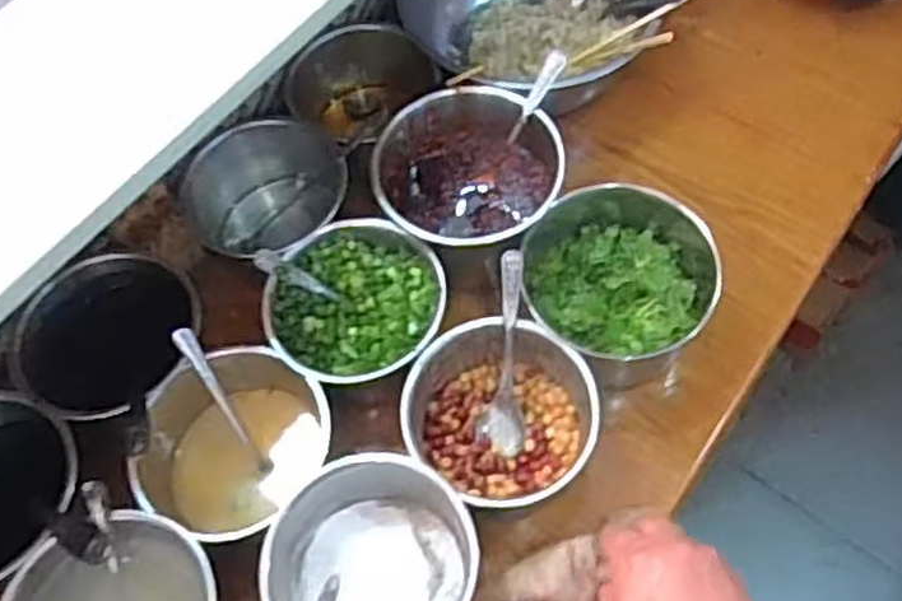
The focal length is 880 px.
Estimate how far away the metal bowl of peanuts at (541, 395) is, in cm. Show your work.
Opposite edges: (399, 412), (600, 412)
Real size ≈ 14.7 cm
Size in pixels = 600 - 399 = 201 px
Depth = focal length × real size / size in pixels = 880 × 14.7 / 201 = 64.4 cm
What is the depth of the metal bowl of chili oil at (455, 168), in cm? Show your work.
Opposite edges: (370, 167), (566, 167)
Real size ≈ 16.0 cm
Size in pixels = 566 - 370 = 196 px
Depth = focal length × real size / size in pixels = 880 × 16.0 / 196 = 71.8 cm
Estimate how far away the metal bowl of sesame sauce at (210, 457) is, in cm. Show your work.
Opposite edges: (130, 446), (330, 446)
Real size ≈ 14.6 cm
Size in pixels = 330 - 130 = 200 px
Depth = focal length × real size / size in pixels = 880 × 14.6 / 200 = 64.2 cm
